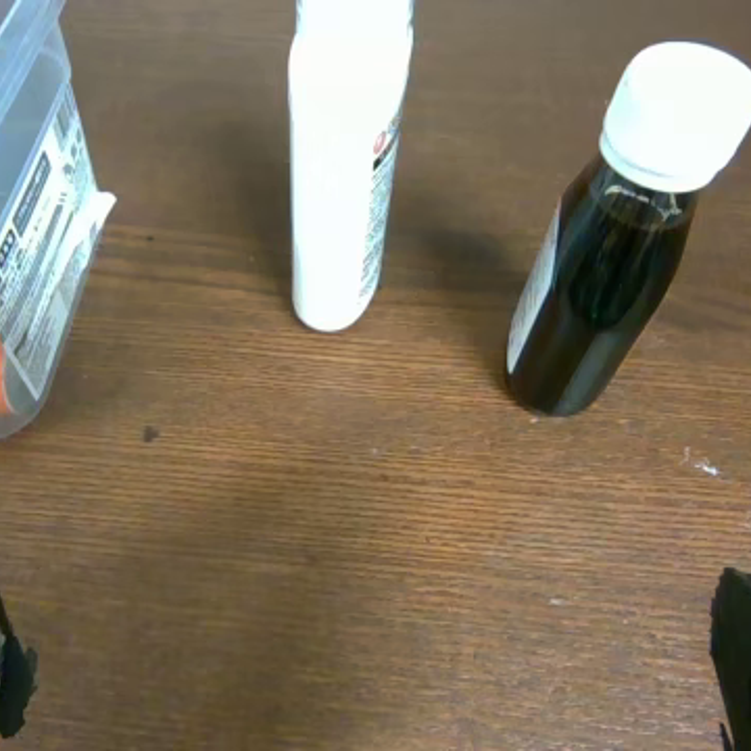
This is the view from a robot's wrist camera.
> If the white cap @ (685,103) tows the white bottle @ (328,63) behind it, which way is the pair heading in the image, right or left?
right
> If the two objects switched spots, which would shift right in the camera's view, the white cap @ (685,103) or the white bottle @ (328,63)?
the white bottle
